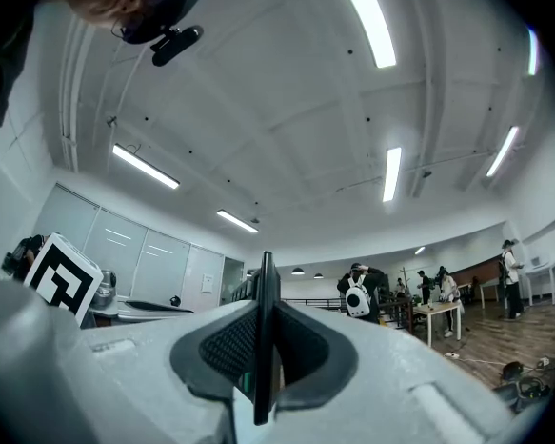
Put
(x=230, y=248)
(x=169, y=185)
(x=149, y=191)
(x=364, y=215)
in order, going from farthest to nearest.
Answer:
(x=230, y=248) > (x=364, y=215) > (x=149, y=191) > (x=169, y=185)

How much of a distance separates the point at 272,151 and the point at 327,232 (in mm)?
2469

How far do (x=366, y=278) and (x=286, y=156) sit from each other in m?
2.387

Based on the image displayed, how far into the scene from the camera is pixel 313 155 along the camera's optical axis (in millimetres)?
2481

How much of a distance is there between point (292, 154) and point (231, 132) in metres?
1.128

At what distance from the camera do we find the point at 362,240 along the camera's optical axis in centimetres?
321.7

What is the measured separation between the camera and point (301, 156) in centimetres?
252.5

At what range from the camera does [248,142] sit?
227.1 centimetres

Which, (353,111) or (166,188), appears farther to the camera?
(166,188)

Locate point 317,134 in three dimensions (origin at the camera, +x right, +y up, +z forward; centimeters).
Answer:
(66.0, 142.2, 211.5)

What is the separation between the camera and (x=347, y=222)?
11.704ft

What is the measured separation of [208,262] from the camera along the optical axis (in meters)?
3.281

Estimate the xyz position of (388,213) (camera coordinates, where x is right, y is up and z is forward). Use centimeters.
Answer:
(278.0, 22.5, 309.5)

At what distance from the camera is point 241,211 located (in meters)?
3.863

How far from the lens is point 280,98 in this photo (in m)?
1.639

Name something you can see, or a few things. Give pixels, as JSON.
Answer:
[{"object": "calculator", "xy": [264, 297]}]

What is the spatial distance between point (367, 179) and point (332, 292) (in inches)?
213.57

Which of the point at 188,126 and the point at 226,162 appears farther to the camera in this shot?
the point at 226,162
